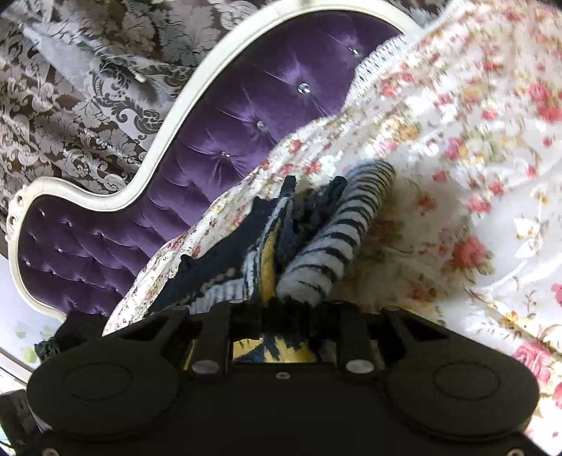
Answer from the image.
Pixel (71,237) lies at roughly 56.5 cm from the camera.
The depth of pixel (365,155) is 23.0 cm.
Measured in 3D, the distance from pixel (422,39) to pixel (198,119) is 37.2 cm.
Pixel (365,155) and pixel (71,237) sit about 76.5 cm from each other.
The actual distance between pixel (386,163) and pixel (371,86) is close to 18.2 cm.
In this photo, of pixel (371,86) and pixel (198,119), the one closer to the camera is pixel (371,86).
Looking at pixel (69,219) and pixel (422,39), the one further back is pixel (69,219).
